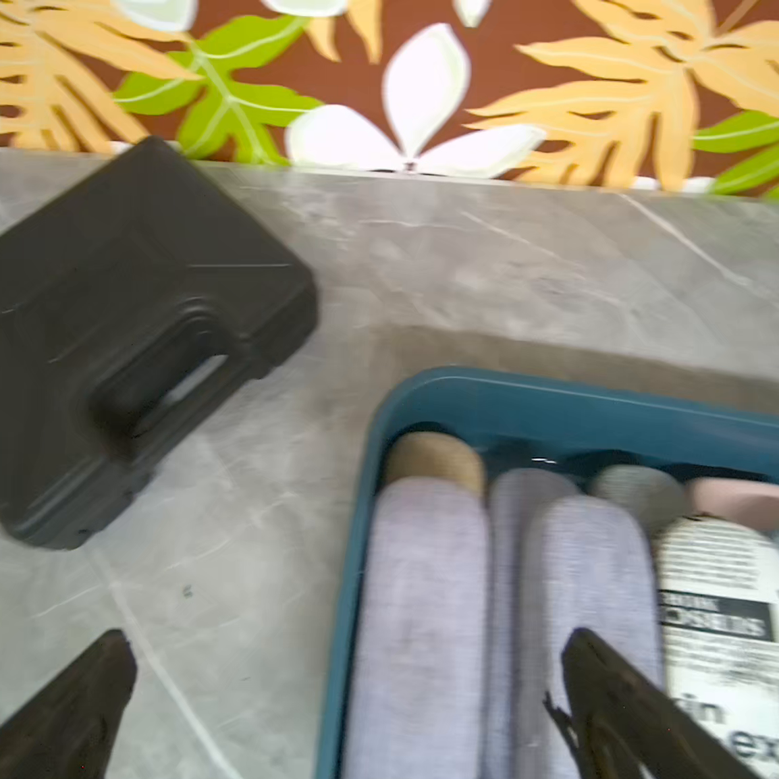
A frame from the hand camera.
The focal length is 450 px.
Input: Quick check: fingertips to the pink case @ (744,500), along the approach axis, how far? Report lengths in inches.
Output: ~6.1in
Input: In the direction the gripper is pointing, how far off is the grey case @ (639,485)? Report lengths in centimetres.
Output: ~15.8cm
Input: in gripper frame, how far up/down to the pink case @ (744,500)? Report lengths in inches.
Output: Down: 3.4in
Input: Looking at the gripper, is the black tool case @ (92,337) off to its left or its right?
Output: Left
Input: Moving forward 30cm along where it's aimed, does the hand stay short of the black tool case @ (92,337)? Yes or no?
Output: No
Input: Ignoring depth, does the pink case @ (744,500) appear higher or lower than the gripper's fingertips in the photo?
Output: Higher
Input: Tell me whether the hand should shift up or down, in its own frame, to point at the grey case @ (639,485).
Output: Down
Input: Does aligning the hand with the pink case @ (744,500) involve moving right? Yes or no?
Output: Yes
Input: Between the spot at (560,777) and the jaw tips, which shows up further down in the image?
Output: The spot at (560,777)
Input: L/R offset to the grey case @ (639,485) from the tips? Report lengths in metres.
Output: Right: 0.177m
